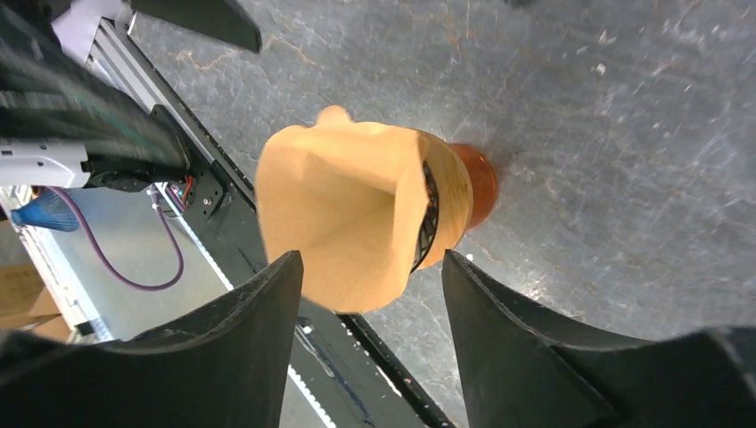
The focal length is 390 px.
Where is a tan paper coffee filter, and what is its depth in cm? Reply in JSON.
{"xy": [340, 180], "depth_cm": 23.6}
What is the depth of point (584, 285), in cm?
34.6
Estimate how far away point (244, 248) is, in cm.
54.3
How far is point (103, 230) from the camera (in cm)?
72.2
